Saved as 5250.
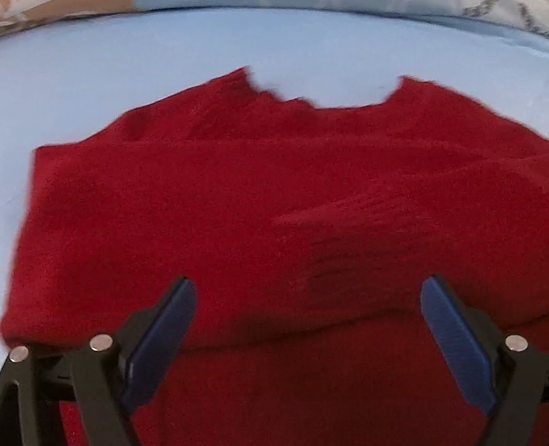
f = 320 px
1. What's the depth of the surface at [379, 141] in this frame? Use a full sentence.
The camera sees the surface at [379, 141] at a depth of 196 mm.
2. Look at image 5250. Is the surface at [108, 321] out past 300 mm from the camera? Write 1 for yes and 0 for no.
0
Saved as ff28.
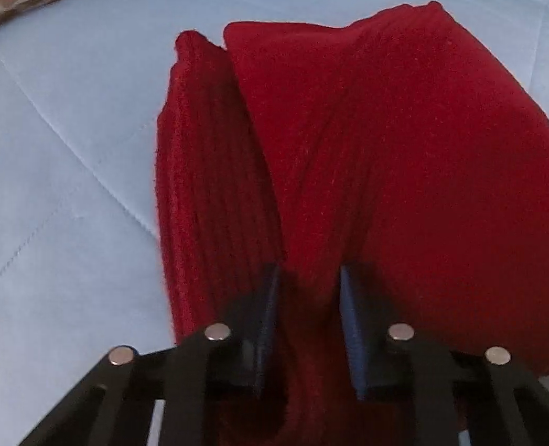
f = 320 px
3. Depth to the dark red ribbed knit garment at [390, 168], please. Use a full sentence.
From the viewpoint of this photo, the dark red ribbed knit garment at [390, 168] is 131 mm away.
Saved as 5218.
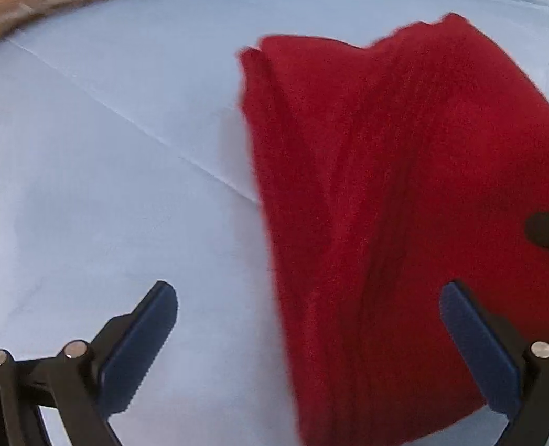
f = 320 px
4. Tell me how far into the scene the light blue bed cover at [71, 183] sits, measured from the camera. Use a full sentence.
Along the camera's viewing axis, the light blue bed cover at [71, 183] is 208 mm out.
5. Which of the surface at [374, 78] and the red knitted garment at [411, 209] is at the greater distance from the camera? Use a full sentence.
Of the surface at [374, 78] and the red knitted garment at [411, 209], the one farther from the camera is the surface at [374, 78].
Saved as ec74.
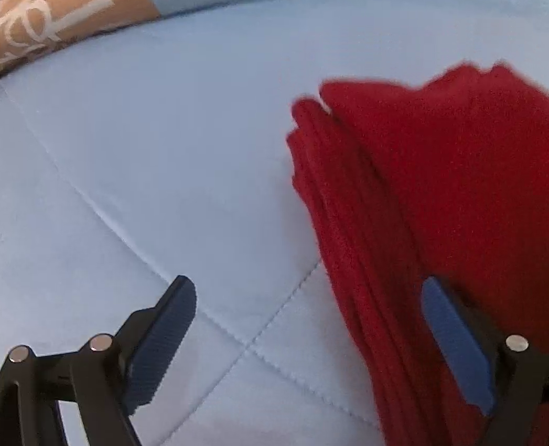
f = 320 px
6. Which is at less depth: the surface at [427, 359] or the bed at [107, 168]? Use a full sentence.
Checking the surface at [427, 359] against the bed at [107, 168], the one with less depth is the surface at [427, 359].
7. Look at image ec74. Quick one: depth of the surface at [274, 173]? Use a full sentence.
From the lens, the surface at [274, 173] is about 228 mm away.
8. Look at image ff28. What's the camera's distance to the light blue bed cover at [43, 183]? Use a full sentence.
The light blue bed cover at [43, 183] appears at a camera distance of 200 mm.
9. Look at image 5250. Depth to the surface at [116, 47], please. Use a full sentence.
Looking through the camera, the surface at [116, 47] is about 311 mm away.
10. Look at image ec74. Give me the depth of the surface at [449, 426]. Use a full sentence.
Looking through the camera, the surface at [449, 426] is about 94 mm away.
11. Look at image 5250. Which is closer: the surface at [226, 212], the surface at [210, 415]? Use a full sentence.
Of the surface at [226, 212] and the surface at [210, 415], nearest the camera position is the surface at [210, 415].
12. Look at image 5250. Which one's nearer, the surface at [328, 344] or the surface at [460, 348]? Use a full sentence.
Comparing the surface at [328, 344] with the surface at [460, 348], the nearer to the camera is the surface at [460, 348].
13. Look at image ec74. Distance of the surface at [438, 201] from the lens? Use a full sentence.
The picture puts the surface at [438, 201] at a depth of 128 mm.
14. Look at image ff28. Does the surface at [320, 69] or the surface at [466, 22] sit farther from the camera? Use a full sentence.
Between the surface at [320, 69] and the surface at [466, 22], the greater distance from the camera belongs to the surface at [466, 22].
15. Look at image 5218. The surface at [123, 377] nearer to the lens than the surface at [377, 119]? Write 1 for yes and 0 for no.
1
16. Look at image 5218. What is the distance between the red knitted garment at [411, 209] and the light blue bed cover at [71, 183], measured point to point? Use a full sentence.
The distance from the red knitted garment at [411, 209] to the light blue bed cover at [71, 183] is 227 mm.
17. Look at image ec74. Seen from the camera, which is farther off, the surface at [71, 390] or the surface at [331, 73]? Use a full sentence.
Of the surface at [71, 390] and the surface at [331, 73], the one with the larger depth is the surface at [331, 73].
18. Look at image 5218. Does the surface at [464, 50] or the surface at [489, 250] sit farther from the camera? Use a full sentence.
From the camera's viewpoint, the farther of the surface at [464, 50] and the surface at [489, 250] is the surface at [464, 50].
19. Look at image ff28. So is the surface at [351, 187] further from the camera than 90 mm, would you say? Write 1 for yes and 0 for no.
1
